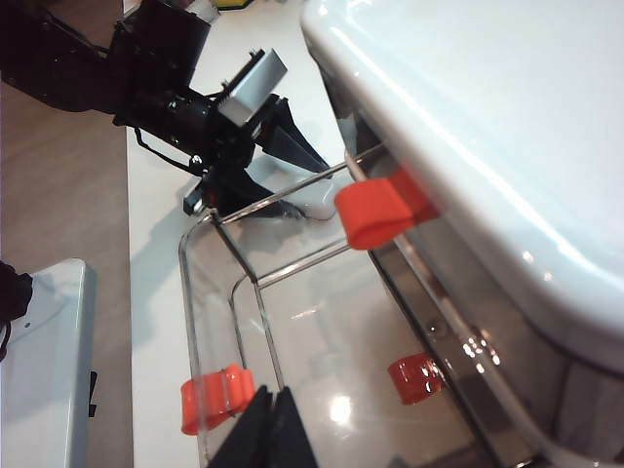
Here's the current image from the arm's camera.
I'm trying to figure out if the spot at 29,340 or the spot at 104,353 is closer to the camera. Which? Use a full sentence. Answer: Between the spot at 29,340 and the spot at 104,353, the lens is nearest to the spot at 29,340.
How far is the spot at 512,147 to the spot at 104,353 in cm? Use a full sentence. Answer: Measured point to point, the spot at 512,147 and the spot at 104,353 are 149.6 cm apart.
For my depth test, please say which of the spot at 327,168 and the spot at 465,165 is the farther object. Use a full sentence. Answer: Measured from the camera, the farther of the spot at 327,168 and the spot at 465,165 is the spot at 327,168.
